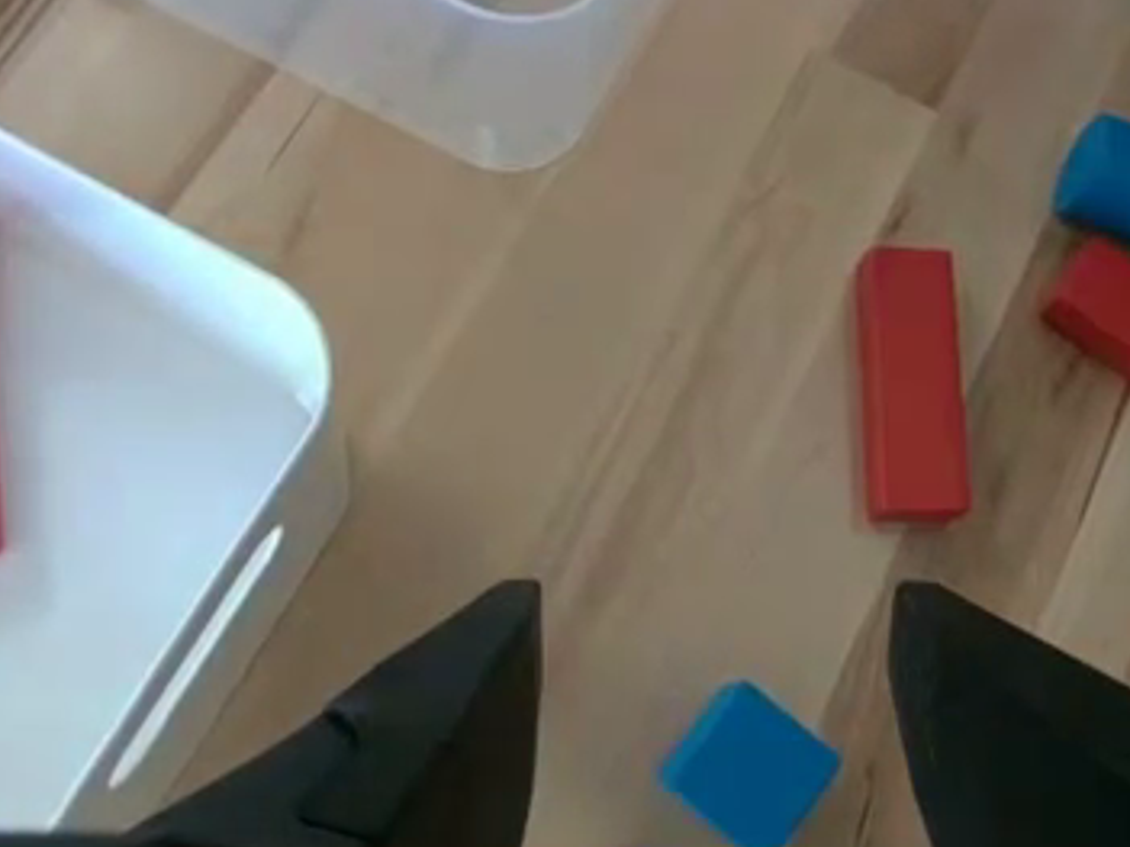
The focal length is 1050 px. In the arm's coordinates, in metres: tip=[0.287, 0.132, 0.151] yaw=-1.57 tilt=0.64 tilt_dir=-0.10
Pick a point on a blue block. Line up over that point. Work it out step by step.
Blue block: at (748, 768)
Spot straight below the gripper: (631, 713)
Gap right in the picture ~ 0.026 m
Gap up in the picture ~ -0.013 m
Picture right, in the arm's axes = (cos(yaw), sin(yaw)) = (cos(-1.57), sin(-1.57)) = (0.001, -1.000)
Picture up, in the arm's axes = (-sin(yaw), cos(yaw)) = (1.000, 0.001)
Move = gap right * picture right + gap up * picture up = 0.026 * (0.001, -1.000) + (-0.013) * (1.000, 0.001) = (-0.013, -0.026) m
Target = tip + move = (0.287, 0.132) + (-0.013, -0.026) = (0.274, 0.106) m
Length of the move = sqrt((-0.013)**2 + (-0.026)**2) = 0.029 m
Lined up already (within 0.02 m)? 0.029 >= 0.02, so no
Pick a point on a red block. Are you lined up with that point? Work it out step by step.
Red block: at (1121, 310)
Spot straight below the gripper: (631, 713)
Gap right in the picture ~ 0.140 m
Gap up in the picture ~ 0.112 m
Picture right, in the arm's axes = (cos(yaw), sin(yaw)) = (cos(-1.57), sin(-1.57)) = (0.001, -1.000)
Picture up, in the arm's axes = (-sin(yaw), cos(yaw)) = (1.000, 0.001)
Move = gap right * picture right + gap up * picture up = 0.140 * (0.001, -1.000) + 0.112 * (1.000, 0.001) = (0.112, -0.140) m
Target = tip + move = (0.287, 0.132) + (0.112, -0.140) = (0.399, -0.008) m
Length of the move = sqrt(0.112**2 + (-0.140)**2) = 0.179 m
Lined up (within 0.02 m)? 0.179 >= 0.02, so no
